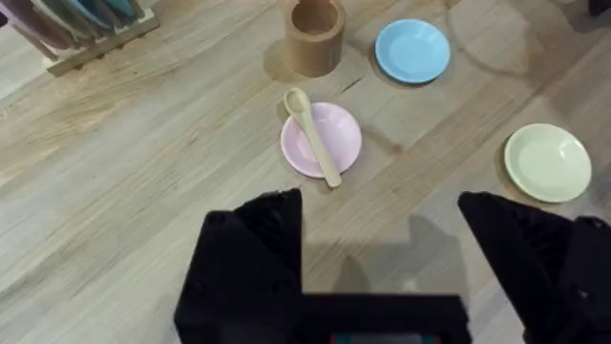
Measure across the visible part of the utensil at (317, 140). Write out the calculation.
True size ≈ 10.9 cm
Edge pixels: (289, 89), (341, 183)
Size in the image = √((341 - 289)² + (183 - 89)²) = 107 px
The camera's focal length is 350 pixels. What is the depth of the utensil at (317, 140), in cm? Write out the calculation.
Distance = focal length · true size / size in the image = 350 · 10.9 / 107 = 35.7 cm
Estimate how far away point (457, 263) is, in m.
0.313
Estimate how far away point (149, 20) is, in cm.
38.4
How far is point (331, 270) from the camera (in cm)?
31.3
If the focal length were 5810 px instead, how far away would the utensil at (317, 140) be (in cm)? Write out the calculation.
Distance = focal length · true size / size in the image = 5810 · 10.9 / 107 = 591.9 cm
